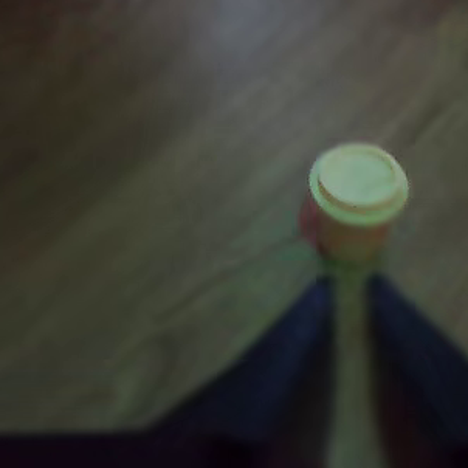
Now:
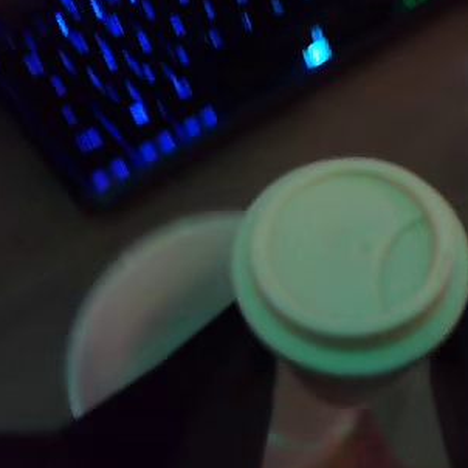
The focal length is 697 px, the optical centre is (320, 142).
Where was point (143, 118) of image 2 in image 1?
out of view
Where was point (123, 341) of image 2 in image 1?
out of view
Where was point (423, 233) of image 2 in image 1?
moved
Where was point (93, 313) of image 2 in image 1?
out of view
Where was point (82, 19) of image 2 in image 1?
out of view
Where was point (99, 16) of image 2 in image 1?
out of view
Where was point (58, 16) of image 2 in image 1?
out of view
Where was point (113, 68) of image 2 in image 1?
out of view
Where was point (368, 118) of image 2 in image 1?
out of view
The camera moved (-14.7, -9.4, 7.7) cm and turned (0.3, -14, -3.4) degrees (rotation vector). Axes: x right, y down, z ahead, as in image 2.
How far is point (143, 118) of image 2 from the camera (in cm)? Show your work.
In image 1: out of view, so can't triangulate
Depth by eye ~ 32.3 cm
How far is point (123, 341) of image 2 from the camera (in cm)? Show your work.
In image 1: out of view, so can't triangulate
Depth by eye ~ 20.9 cm
